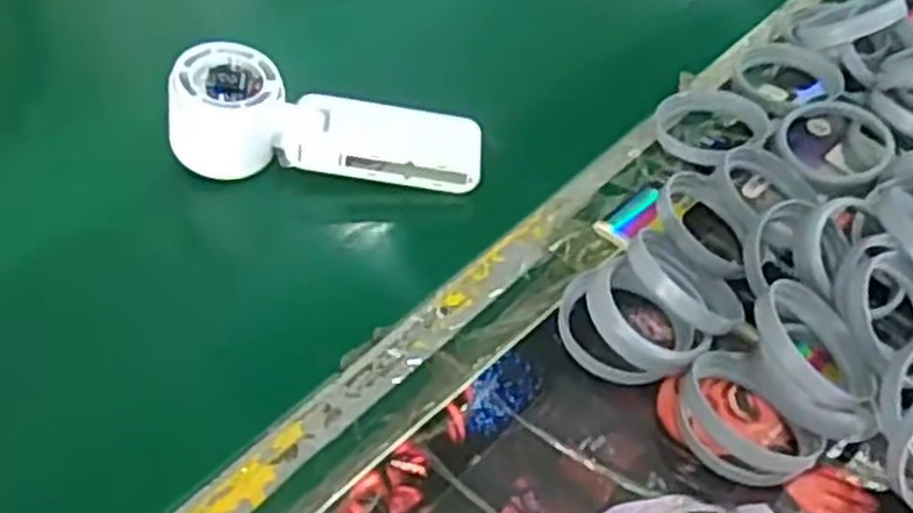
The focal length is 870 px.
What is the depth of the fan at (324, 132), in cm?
46.8
